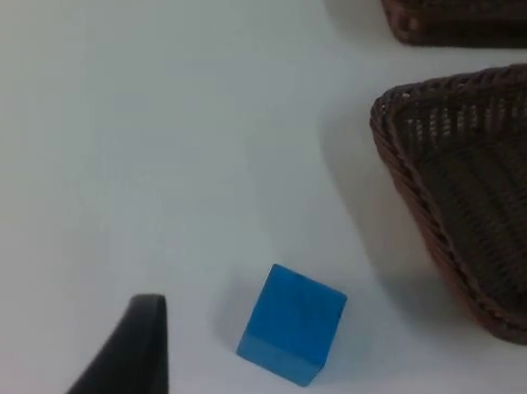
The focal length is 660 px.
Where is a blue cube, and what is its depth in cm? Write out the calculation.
Pixel: (290, 323)
Endpoints: (273, 371), (313, 280)
Size in pixels = sqrt((313 - 273)^2 + (371 - 280)^2) = 99 px
Physical size ≈ 6.4 cm
Depth = focal length * physical size / size in pixels = 660 * 6.4 / 99 = 42.7 cm
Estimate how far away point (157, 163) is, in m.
0.502
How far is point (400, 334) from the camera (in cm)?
44.1
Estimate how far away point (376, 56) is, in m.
0.576
